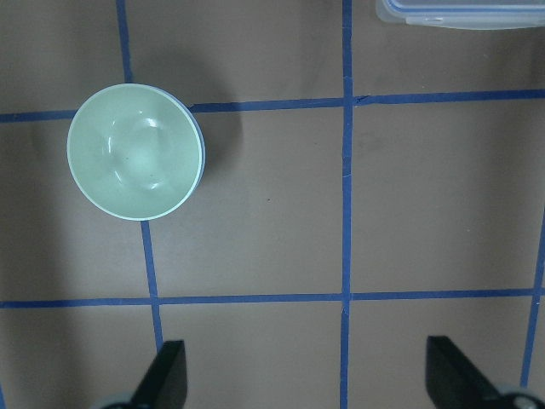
Measured from the camera, the closer of pixel (517, 313) and pixel (374, 44) is pixel (374, 44).
The estimated distance from pixel (298, 204) to pixel (273, 368) is 9.1 inches.
Pixel (273, 368) is at a depth of 21.1 inches.
The depth at pixel (444, 370) is 5.1 inches.
From the lens, pixel (231, 256) is about 19.6 inches away.
Pixel (298, 204) appears at a camera distance of 18.7 inches.
The camera sees pixel (100, 383) at a depth of 21.6 inches.
In the real scene, pixel (231, 256) and pixel (517, 313) are separated by 14.6 inches, point to point.
